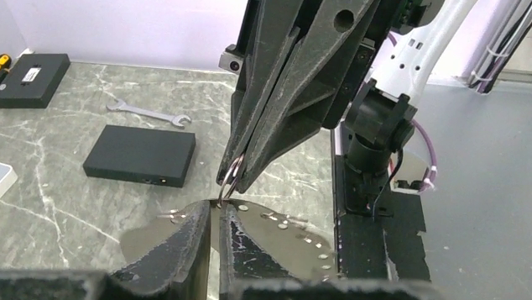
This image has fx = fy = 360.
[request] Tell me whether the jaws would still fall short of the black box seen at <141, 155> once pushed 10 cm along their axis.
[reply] Yep.
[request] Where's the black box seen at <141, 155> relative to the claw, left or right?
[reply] left
